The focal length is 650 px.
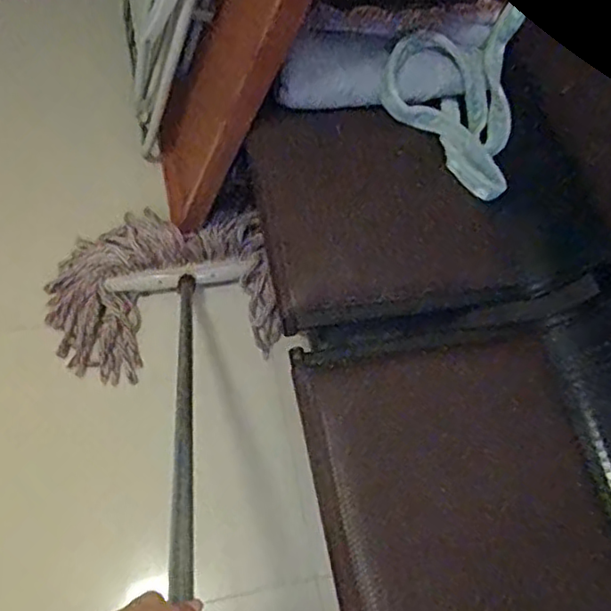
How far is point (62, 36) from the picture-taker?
1839mm

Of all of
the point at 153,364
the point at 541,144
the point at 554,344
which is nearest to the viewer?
the point at 554,344

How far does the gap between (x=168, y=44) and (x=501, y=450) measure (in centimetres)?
103.8

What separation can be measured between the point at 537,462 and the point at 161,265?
90.4 centimetres

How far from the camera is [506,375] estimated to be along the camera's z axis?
1.095 meters

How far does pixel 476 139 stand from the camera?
129.8 cm

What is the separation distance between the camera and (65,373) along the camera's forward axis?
4.593 feet

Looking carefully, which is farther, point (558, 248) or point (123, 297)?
point (123, 297)

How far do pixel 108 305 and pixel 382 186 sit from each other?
66.2 cm

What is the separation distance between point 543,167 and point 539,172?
0.013 meters

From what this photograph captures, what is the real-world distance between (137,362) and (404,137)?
74.2 centimetres

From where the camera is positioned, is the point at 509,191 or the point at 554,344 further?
the point at 509,191

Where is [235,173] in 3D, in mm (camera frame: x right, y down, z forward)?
(-161, -304, 1485)

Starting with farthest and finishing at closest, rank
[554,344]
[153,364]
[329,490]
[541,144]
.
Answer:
[153,364] → [541,144] → [554,344] → [329,490]

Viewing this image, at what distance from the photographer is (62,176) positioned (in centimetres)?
187.9

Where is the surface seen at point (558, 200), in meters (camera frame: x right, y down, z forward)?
(0.463, -0.192, 1.186)

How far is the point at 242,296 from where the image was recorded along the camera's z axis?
147.8 centimetres

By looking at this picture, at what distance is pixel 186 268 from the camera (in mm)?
1487

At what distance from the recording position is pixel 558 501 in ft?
3.245

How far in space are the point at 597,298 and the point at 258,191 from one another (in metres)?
0.749

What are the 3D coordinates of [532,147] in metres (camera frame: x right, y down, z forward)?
(0.438, -0.305, 1.248)

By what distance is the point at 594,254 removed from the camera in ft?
3.660
